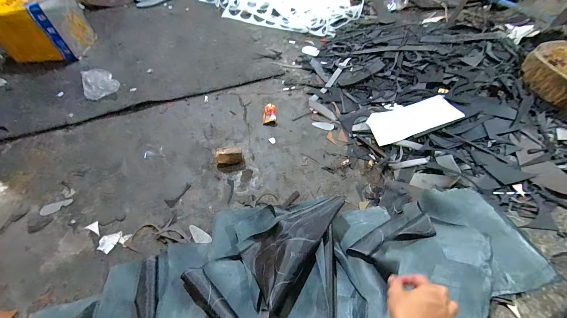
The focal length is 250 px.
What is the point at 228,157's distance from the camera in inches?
28.65

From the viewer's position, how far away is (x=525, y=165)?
682 millimetres

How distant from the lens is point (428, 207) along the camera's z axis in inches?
24.65

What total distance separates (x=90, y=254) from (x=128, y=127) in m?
0.42

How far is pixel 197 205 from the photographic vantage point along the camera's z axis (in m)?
0.68

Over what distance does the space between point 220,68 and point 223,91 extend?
0.15m

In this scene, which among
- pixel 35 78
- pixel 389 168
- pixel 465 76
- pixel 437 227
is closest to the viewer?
pixel 437 227

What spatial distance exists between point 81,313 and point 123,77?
0.88 metres

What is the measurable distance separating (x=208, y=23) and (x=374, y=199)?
129.2cm

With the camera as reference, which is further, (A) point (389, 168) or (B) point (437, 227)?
(A) point (389, 168)

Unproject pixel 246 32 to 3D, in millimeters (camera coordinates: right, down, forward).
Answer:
(-189, -657, 1283)

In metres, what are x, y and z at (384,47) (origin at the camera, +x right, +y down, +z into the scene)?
(0.432, -0.478, 1.060)

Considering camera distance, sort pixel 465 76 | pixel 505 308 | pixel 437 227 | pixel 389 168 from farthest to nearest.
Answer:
pixel 465 76 → pixel 389 168 → pixel 437 227 → pixel 505 308

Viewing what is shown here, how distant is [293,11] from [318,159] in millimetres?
1007

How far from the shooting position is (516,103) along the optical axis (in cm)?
78.4

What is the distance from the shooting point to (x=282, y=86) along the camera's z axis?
3.300ft

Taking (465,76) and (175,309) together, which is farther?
(465,76)

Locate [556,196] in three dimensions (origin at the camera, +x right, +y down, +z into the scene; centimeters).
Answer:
(67.1, 9.3, 61.1)

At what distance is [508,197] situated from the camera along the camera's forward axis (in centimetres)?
63.3

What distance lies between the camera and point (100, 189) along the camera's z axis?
0.71 m

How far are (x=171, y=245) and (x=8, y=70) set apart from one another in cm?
132.3

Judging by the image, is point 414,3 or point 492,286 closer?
point 492,286

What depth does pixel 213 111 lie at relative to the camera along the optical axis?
0.91 m
